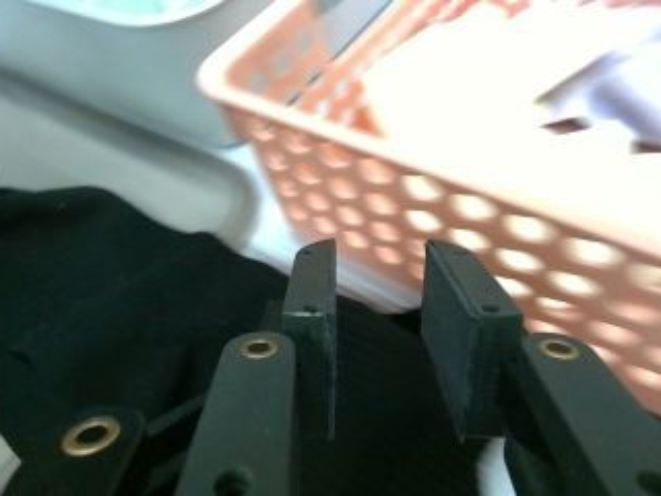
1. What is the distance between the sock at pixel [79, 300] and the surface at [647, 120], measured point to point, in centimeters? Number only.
26
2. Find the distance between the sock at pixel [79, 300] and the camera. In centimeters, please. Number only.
20
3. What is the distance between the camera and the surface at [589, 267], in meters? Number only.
0.11
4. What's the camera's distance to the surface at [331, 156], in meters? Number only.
0.14
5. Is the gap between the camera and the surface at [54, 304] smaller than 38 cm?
yep
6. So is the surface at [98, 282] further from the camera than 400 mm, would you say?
nope
